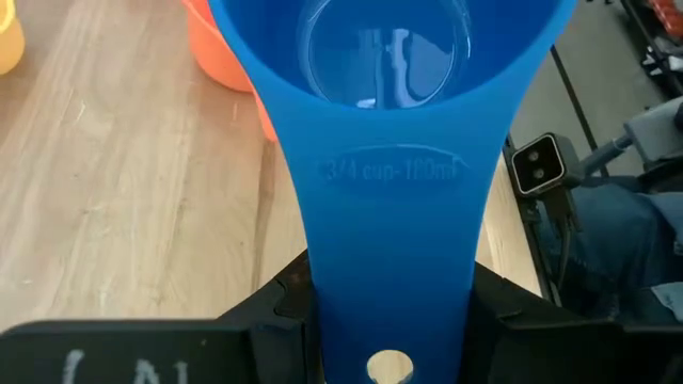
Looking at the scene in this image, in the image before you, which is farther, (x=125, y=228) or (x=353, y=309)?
(x=125, y=228)

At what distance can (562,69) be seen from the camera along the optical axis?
213.0 cm

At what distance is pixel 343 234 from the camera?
72 mm

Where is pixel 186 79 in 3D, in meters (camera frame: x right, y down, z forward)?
(-0.115, -0.084, 0.249)

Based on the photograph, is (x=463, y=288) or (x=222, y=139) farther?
(x=222, y=139)

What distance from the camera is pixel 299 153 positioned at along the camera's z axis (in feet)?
0.22

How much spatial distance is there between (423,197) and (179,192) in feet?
0.61

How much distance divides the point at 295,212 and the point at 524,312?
185 mm

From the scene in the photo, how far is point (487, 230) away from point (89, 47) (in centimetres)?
32.6

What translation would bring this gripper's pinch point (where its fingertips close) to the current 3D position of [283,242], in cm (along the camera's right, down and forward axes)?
(-4.9, 1.1, 11.2)

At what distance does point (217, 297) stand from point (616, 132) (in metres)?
2.49

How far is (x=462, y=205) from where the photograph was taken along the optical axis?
0.07 m

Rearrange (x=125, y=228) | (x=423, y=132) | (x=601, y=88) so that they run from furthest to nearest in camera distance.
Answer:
(x=601, y=88) → (x=125, y=228) → (x=423, y=132)

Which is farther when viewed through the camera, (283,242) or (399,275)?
(283,242)

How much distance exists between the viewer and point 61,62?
0.22m

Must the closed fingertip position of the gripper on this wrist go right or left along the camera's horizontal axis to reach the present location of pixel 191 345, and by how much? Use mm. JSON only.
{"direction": "left", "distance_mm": 26}

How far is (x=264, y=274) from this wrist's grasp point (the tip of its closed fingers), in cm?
11.8

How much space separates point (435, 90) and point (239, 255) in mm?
158

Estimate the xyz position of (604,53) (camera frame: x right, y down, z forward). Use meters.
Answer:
(1.871, -1.017, 2.454)

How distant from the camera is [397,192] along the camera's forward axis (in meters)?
0.07

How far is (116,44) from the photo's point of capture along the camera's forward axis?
0.24 metres

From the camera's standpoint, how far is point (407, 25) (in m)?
0.09

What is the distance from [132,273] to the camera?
0.603 feet

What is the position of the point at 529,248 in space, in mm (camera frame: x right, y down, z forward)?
(162, 46, 299)

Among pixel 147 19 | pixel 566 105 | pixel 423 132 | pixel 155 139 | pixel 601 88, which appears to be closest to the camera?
pixel 423 132

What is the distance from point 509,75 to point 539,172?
0.28 meters

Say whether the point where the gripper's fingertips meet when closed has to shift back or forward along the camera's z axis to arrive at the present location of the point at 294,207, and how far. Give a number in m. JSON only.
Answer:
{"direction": "forward", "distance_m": 0.126}
